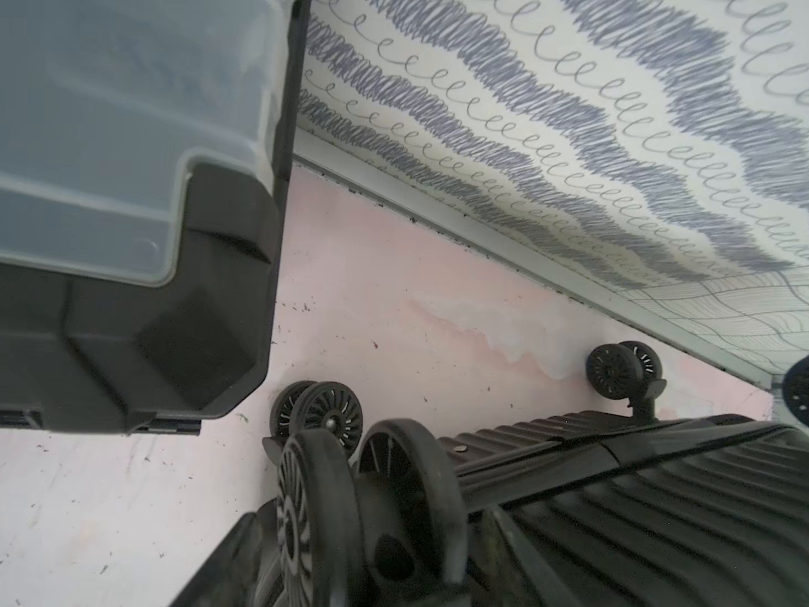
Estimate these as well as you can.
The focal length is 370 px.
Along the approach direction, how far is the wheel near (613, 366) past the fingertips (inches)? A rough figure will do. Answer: 10 in
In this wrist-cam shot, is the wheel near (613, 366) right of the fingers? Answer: yes
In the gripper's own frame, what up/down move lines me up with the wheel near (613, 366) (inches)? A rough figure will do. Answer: 4 in down
